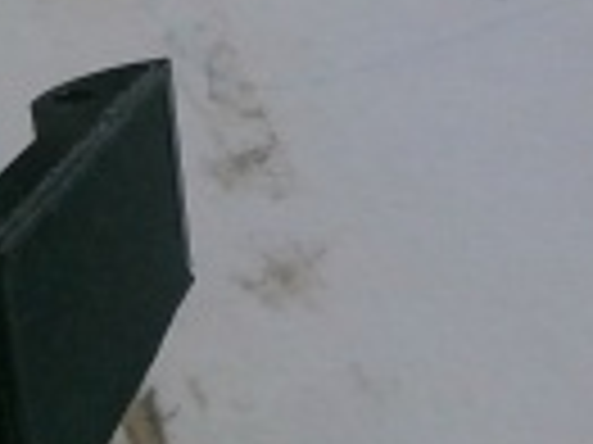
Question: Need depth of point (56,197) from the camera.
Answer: About 0.080 m.

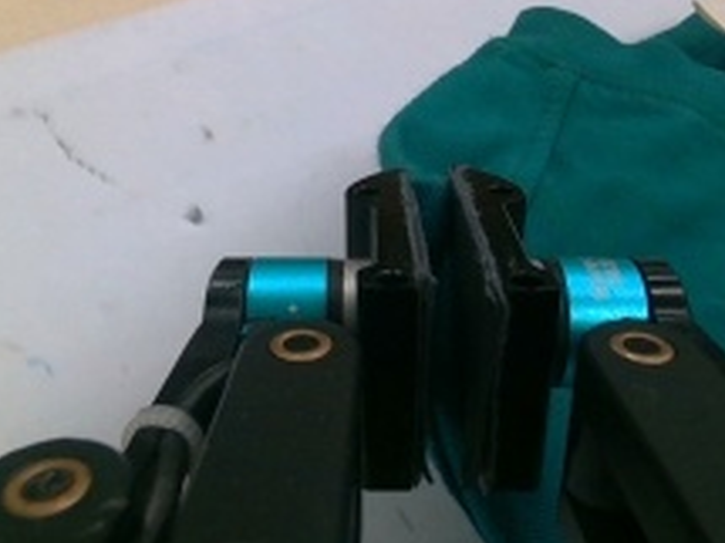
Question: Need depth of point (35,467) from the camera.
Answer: About 0.061 m.

